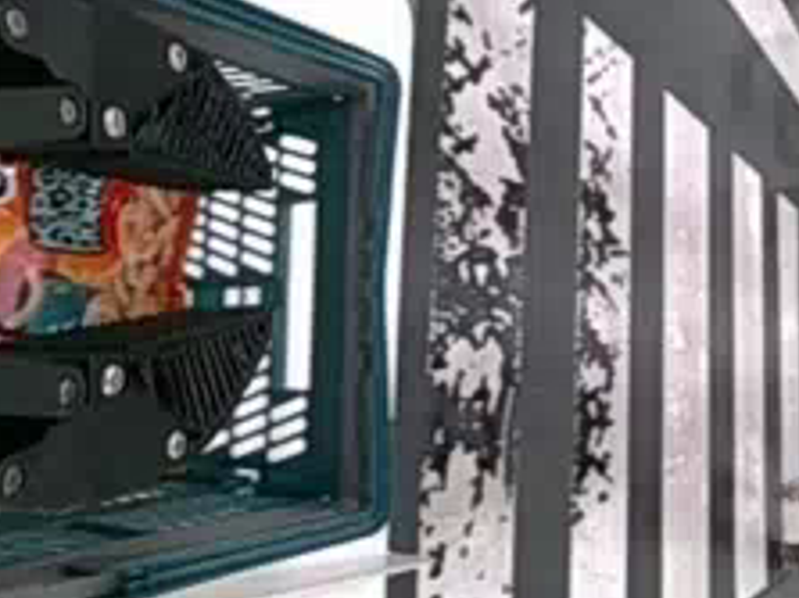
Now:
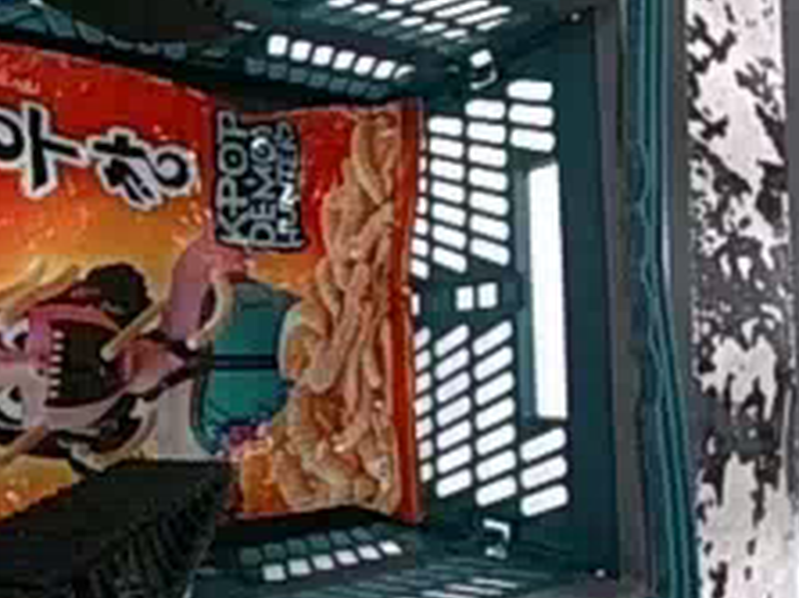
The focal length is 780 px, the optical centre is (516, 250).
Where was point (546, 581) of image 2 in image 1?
[283, 504]
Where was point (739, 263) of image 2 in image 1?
[476, 270]
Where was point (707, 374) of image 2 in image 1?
[440, 370]
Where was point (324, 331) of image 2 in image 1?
[117, 317]
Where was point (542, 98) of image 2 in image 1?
[308, 153]
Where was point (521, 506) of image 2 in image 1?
[267, 455]
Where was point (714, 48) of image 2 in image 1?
[470, 70]
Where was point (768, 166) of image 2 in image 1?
[510, 183]
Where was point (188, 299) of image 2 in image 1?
[6, 288]
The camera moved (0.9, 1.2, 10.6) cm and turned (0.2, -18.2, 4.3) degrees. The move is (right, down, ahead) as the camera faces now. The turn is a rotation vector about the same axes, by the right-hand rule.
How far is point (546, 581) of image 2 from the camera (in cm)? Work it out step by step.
Same point in image 1: (283, 504)
Lens distortion: small
With the camera's turn undone = (283, 504) rotated by (-0.2, 18.2, -4.3) degrees = (556, 504)
Disparity in y = 504 - 581 = -77 px
Pixels from centre = 504 - 250 = 254 px
Depth = (focal length × move down - pixels from centre × move ahead) / disparity = (780 × 1.2 - 254 × 10.6) / (-77) = (936 - 2692.4) / (-77) = -1756.4 / (-77) = 22.8 cm
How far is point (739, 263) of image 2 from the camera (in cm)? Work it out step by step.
Same point in image 1: (476, 270)
Lens distortion: small
With the camera's turn undone = (476, 270) rotated by (-0.2, 18.2, -4.3) degrees = (730, 267)
Disparity in x = 730 - 739 = -9 px, too small to triangulate
Depth ≈ 182.0 cm
